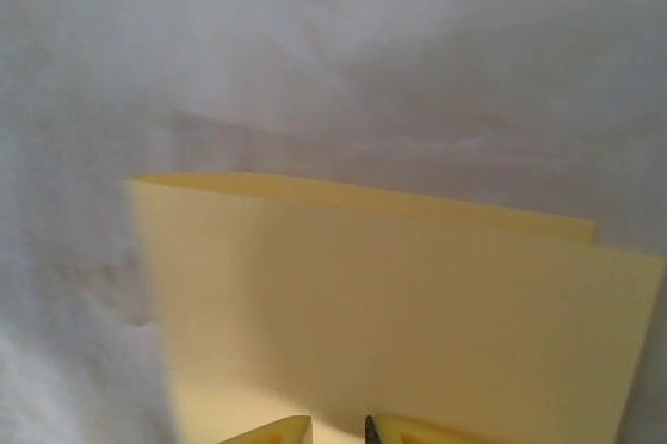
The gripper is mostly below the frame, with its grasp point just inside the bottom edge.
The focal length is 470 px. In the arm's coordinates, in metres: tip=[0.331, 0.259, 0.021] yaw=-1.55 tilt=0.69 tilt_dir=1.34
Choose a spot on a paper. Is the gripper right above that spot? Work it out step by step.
Paper: at (399, 327)
Spot straight below the gripper: (352, 430)
Offset right in the image ≈ 0.011 m
Offset up in the image ≈ 0.026 m
Image right, in the arm's axes = (cos(yaw), sin(yaw)) = (cos(-1.55), sin(-1.55)) = (0.021, -1.000)
Image up, in the arm's axes = (-sin(yaw), cos(yaw)) = (1.000, 0.021)
Move = offset right × image right + offset up × image up = 0.011 × (0.021, -1.000) + 0.026 × (1.000, 0.021) = (0.026, -0.010) m
New position = tip + move = (0.331, 0.259) + (0.026, -0.010) = (0.357, 0.249) m
Length of the move = √(0.026² + (-0.010)²) = 0.028 m
Lined up (within 0.02 m)? 0.028 ≥ 0.02, so no
